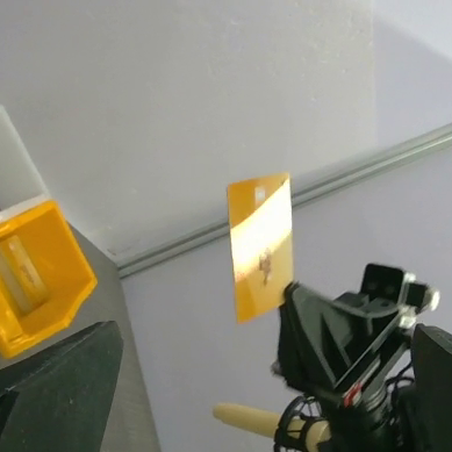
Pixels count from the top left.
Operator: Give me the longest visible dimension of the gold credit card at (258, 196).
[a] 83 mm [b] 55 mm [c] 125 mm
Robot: [a] 83 mm
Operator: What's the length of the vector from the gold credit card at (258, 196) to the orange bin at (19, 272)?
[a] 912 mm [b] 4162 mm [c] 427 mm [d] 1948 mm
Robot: [c] 427 mm
